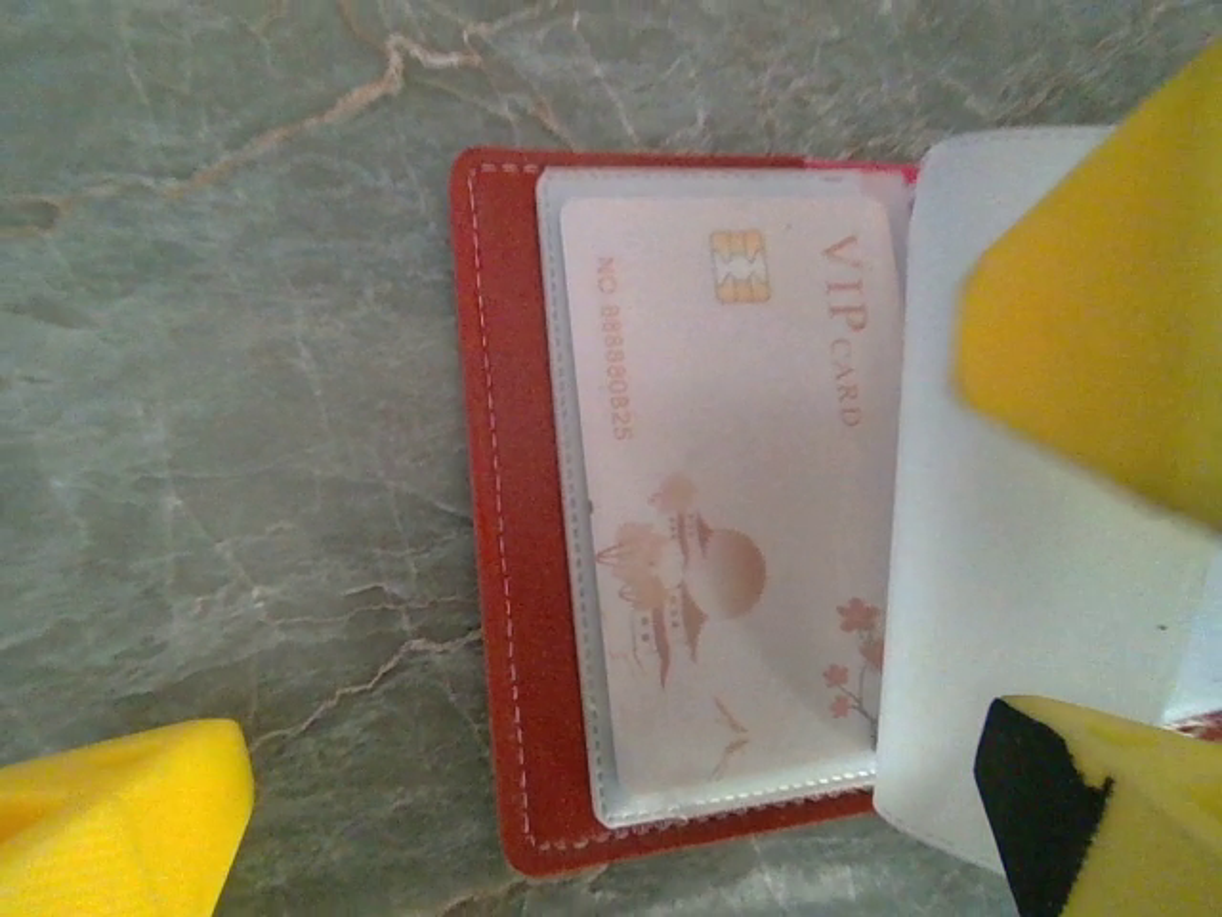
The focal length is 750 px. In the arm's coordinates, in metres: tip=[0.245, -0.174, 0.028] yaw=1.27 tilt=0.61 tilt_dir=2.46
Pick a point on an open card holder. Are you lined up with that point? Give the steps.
Open card holder: at (501, 574)
Spot straight below the gripper: (589, 716)
Gap right in the image ≈ -0.012 m
Gap up in the image ≈ 0.019 m
Image right, in the arm's axes = (cos(yaw), sin(yaw)) = (cos(1.27), sin(1.27)) = (0.296, 0.955)
Image up, in the arm's axes = (-sin(yaw), cos(yaw)) = (-0.955, 0.296)
Move = gap right · image right + gap up · image up = -0.012 · (0.296, 0.955) + 0.019 · (-0.955, 0.296) = (-0.022, -0.006) m
New position = tip + move = (0.245, -0.174) + (-0.022, -0.006) = (0.223, -0.180) m
Distance to move = √((-0.022)² + (-0.006)²) = 0.023 m
Lined up (within 0.02 m)? 0.023 ≥ 0.02, so no
